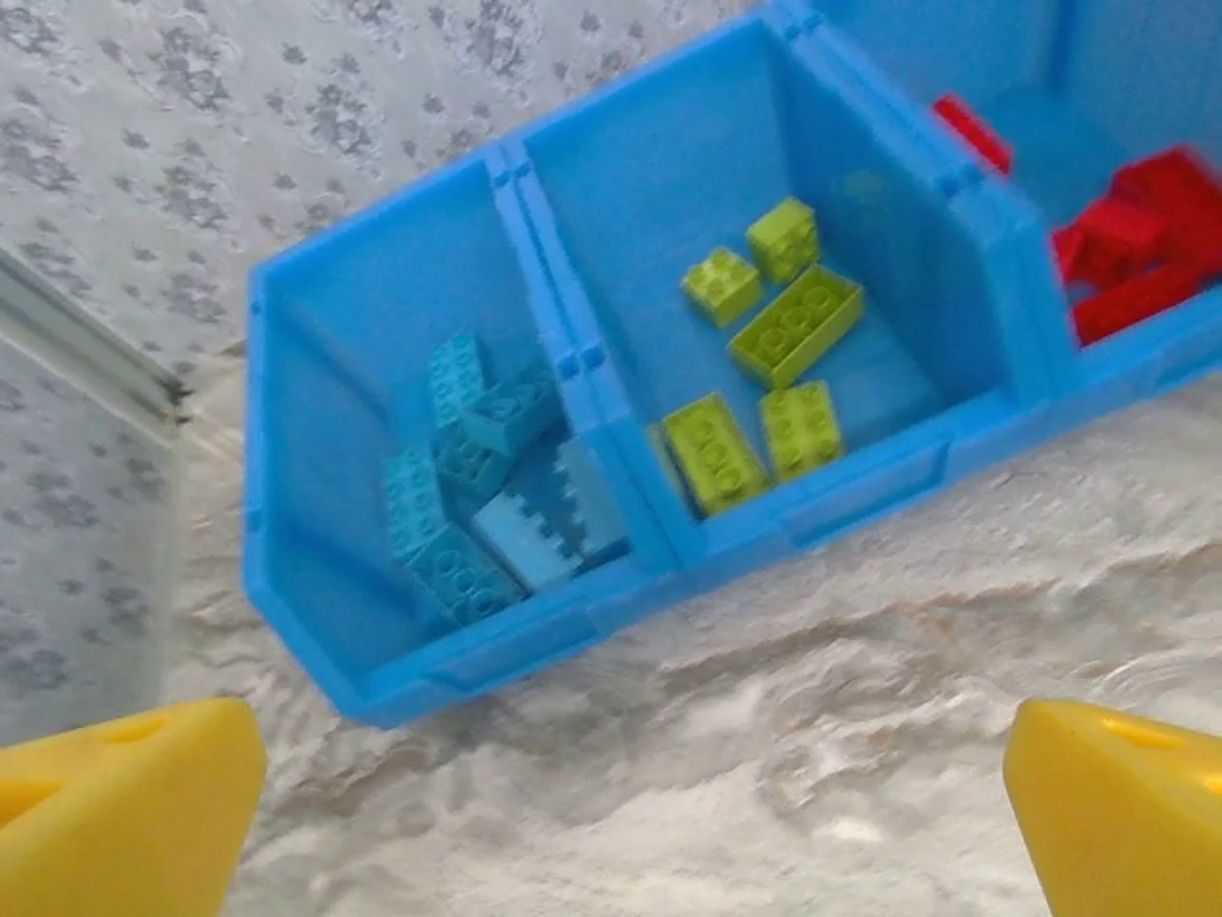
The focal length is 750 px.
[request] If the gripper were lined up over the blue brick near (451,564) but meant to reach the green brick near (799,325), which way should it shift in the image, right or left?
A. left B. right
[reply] B.
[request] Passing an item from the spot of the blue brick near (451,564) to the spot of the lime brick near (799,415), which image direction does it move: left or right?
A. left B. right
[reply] B.
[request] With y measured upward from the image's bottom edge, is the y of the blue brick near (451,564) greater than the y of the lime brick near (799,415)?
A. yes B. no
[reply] B.
